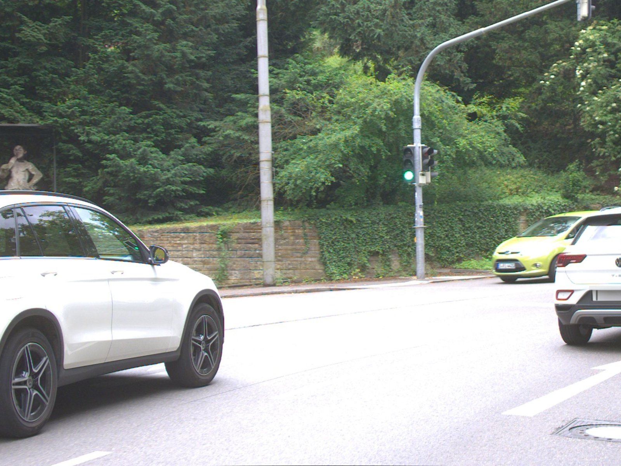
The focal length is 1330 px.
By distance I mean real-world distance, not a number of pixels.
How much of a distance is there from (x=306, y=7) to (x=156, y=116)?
8817 millimetres

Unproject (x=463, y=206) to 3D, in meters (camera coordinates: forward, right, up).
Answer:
(34.25, 3.94, 0.67)

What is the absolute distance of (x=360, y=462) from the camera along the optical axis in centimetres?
819

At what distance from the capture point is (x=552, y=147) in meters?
40.5

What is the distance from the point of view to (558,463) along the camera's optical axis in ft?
27.3

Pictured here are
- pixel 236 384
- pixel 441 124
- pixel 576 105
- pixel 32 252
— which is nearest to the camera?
pixel 32 252

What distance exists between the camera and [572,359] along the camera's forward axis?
543 inches

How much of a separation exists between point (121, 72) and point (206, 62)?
2.26 m

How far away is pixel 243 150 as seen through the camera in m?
34.7

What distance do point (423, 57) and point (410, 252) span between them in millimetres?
6485

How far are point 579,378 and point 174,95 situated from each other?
26.5 m

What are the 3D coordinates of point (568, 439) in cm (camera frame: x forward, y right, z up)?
(913, 177, -141)

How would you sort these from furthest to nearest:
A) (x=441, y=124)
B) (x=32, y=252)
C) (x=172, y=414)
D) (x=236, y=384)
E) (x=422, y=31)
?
(x=422, y=31)
(x=441, y=124)
(x=236, y=384)
(x=172, y=414)
(x=32, y=252)

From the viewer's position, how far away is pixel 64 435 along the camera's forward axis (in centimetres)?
908

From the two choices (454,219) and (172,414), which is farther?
(454,219)

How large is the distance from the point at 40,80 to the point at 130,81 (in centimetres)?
236

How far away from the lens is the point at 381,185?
111 ft

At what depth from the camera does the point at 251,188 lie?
128 ft

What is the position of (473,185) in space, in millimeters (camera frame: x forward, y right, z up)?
(38409, 4711, 1359)

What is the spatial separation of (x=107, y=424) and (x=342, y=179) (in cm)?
2581

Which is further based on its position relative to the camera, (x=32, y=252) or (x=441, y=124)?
(x=441, y=124)

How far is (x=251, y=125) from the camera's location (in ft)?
116

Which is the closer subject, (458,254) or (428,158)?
(428,158)
